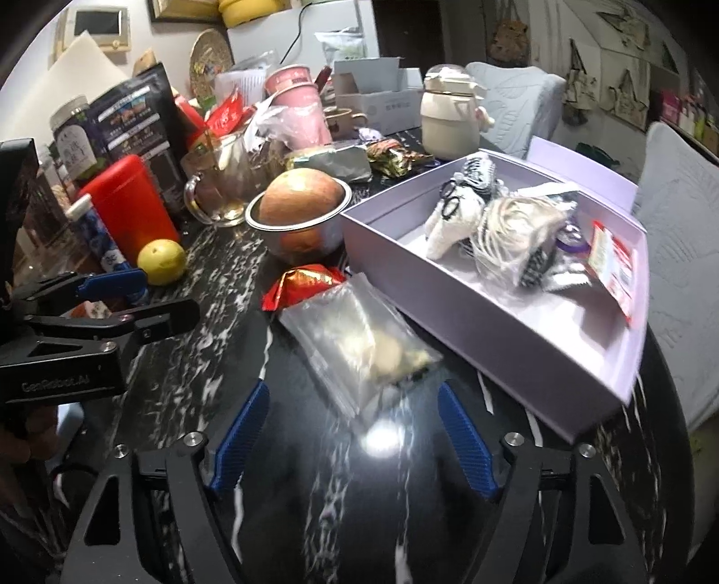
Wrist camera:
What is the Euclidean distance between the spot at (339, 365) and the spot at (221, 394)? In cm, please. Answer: They're about 9.5 cm apart.
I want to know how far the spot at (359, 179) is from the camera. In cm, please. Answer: The depth is 34.2 cm.
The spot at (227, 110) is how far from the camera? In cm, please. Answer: The spot at (227, 110) sits about 38.4 cm away.
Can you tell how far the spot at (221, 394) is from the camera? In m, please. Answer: Looks like 0.177 m.
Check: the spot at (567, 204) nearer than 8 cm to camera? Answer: no
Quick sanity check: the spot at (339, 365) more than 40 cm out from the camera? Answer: no
